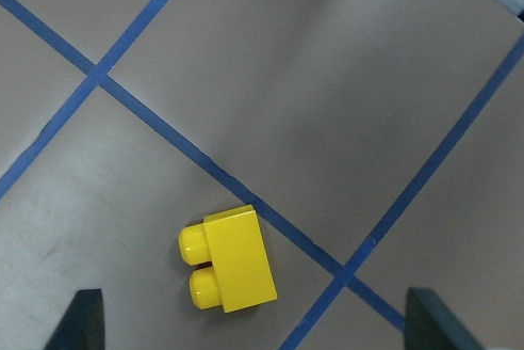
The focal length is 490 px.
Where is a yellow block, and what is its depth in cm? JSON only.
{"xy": [236, 281], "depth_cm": 33.7}
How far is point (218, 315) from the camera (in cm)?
36.8
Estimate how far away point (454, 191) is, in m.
0.380
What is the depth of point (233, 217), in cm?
34.0
